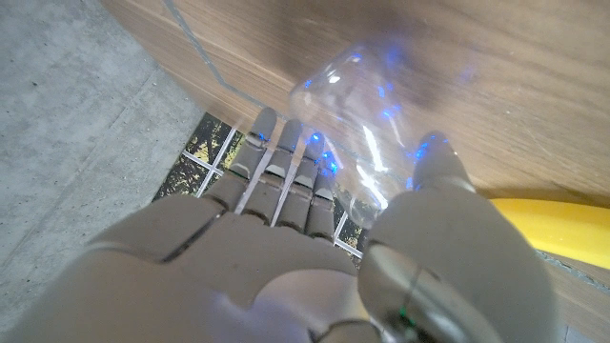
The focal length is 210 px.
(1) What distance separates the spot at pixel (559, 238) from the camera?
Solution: 5.6 in.
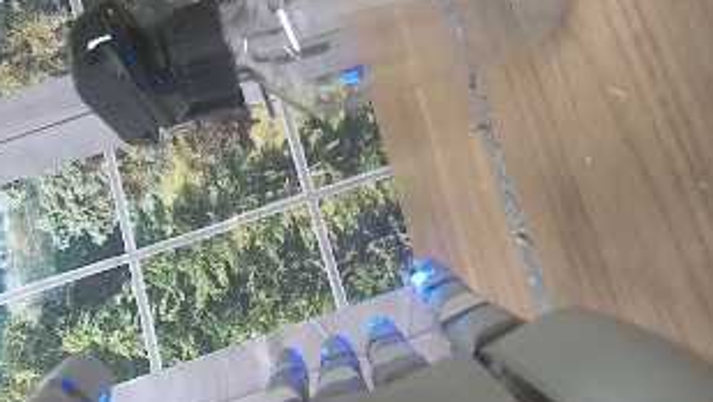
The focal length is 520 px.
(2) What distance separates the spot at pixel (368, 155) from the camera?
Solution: 22.7 in.
